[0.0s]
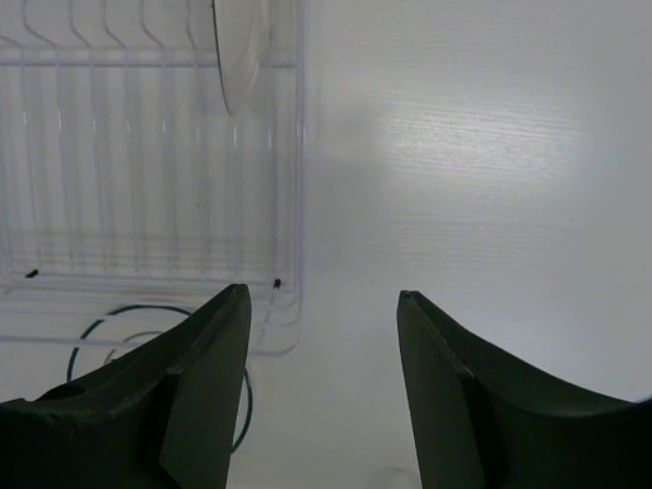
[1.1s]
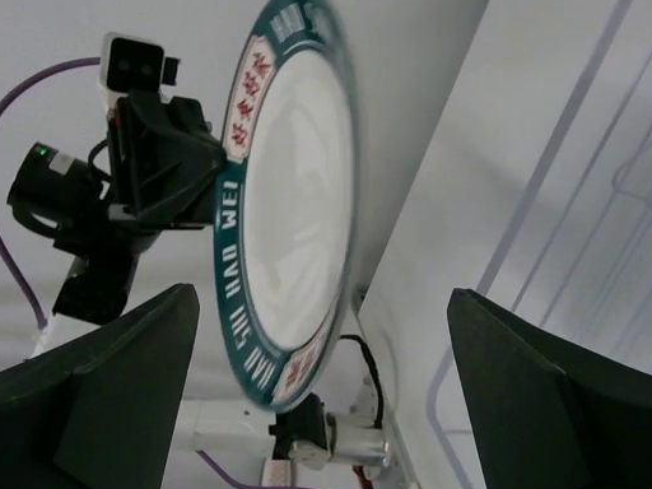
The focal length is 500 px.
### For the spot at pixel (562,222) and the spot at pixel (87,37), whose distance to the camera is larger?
The spot at pixel (87,37).

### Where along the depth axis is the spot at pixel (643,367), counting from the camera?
Approximately 36.5 cm.

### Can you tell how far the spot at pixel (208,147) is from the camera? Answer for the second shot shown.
Approximately 29.4 cm.

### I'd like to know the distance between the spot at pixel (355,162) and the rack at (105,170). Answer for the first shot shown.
Approximately 22.7 cm.

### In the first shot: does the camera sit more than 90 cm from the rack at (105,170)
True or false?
False.

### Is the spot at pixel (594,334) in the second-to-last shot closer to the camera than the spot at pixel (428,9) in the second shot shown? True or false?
True.

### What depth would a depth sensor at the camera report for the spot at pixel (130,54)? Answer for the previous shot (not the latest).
Approximately 42.7 cm.

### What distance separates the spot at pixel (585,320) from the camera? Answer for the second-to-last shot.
Approximately 45.5 cm.

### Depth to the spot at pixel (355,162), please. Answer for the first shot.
Approximately 43.6 cm.

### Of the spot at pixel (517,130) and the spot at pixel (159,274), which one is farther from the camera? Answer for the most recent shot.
The spot at pixel (159,274).

